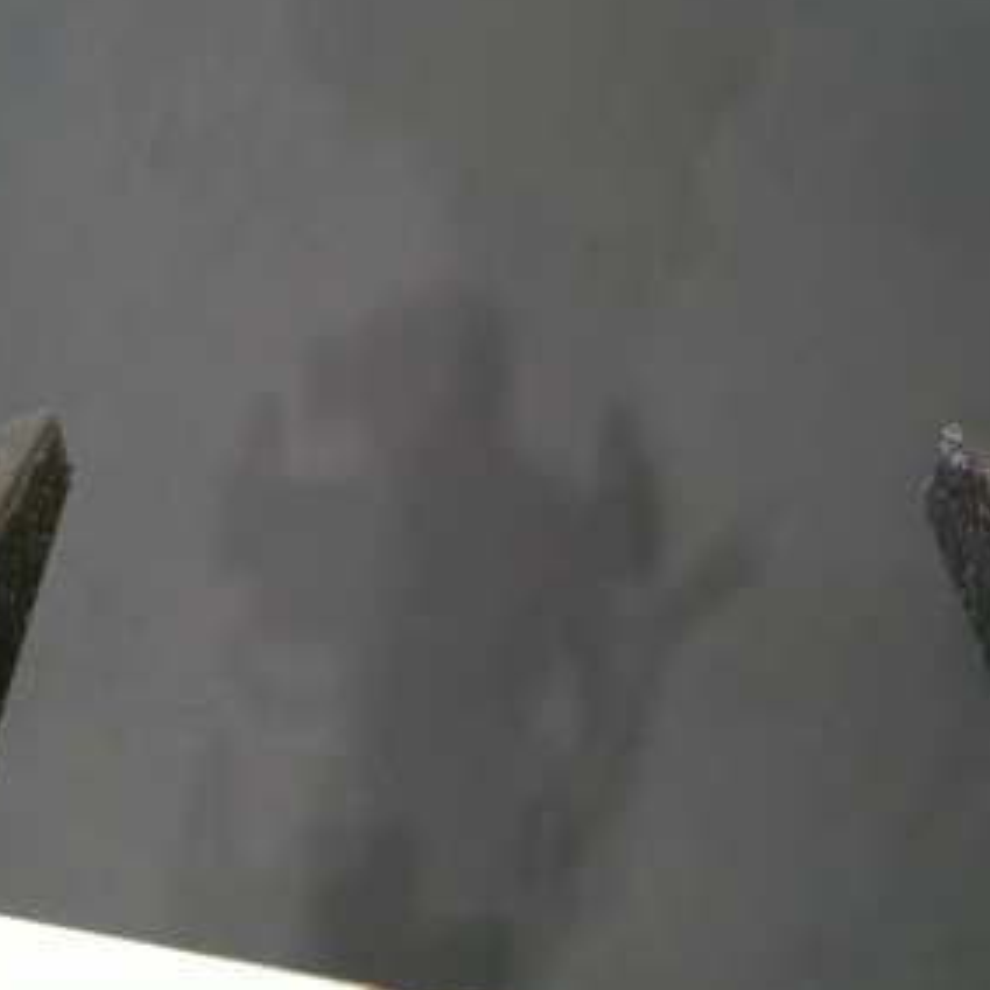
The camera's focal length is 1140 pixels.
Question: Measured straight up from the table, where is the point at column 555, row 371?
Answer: 0.0 inches

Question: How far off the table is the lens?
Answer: 13.9 inches

